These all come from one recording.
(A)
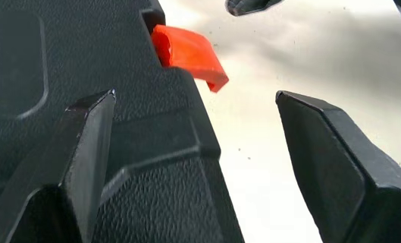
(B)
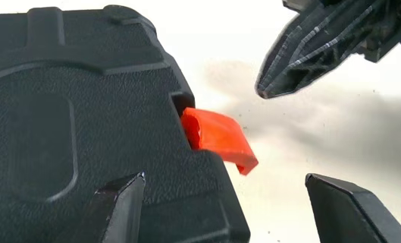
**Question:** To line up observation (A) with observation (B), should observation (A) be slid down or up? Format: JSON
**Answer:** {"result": "down"}

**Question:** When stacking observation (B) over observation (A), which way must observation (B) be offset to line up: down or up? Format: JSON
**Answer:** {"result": "up"}

